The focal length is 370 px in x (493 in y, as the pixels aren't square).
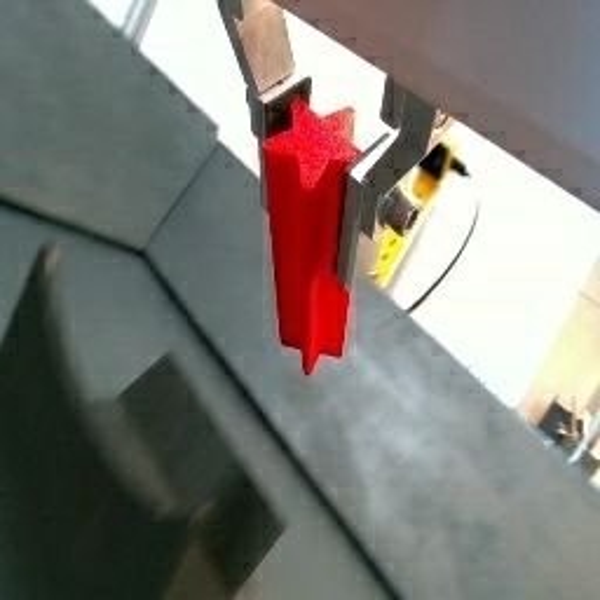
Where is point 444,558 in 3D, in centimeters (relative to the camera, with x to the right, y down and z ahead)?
(12.5, 15.9, 30.1)

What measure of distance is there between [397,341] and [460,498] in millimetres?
136

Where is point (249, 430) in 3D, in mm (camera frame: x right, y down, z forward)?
(-40, 88, 336)

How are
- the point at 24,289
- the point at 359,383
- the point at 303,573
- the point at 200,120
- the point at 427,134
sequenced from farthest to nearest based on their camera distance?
the point at 200,120
the point at 359,383
the point at 303,573
the point at 24,289
the point at 427,134

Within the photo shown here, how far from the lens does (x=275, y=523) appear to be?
0.661 ft

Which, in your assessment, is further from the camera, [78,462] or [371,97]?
[371,97]

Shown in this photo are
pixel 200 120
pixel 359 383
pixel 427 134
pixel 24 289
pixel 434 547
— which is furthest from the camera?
pixel 200 120

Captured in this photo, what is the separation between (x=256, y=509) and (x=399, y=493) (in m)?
0.172

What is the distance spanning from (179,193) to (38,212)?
0.193 meters

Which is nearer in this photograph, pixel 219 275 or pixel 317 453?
pixel 317 453

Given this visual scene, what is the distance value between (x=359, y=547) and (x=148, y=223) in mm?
369

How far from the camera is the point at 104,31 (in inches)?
16.86

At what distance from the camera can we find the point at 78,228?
0.388 m

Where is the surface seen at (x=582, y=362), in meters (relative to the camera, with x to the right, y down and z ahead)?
(2.740, 0.422, 3.437)

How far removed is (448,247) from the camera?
0.526m

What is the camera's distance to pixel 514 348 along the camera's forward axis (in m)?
0.460

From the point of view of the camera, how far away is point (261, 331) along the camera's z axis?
1.335ft

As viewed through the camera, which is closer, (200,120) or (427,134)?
(427,134)

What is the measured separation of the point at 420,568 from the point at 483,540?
0.062 m

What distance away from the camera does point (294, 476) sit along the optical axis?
0.328m

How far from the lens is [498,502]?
328mm

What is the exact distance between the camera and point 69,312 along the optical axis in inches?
11.03

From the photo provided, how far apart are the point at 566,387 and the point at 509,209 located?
12.250 feet
